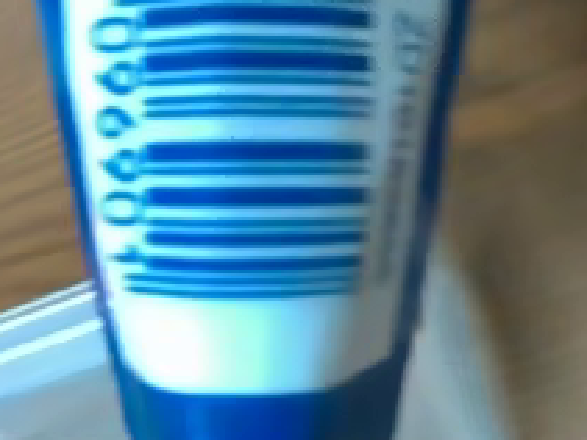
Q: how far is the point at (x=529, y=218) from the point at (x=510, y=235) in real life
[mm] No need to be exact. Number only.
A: 9
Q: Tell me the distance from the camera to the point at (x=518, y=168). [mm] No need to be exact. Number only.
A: 331
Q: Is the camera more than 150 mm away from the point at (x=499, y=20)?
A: Yep
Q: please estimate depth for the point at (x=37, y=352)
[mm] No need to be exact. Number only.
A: 395
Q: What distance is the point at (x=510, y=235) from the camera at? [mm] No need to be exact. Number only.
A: 329
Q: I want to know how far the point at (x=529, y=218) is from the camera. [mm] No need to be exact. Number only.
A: 327
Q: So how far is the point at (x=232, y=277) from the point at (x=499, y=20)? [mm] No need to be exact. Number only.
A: 304
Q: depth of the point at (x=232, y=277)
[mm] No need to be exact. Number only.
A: 60
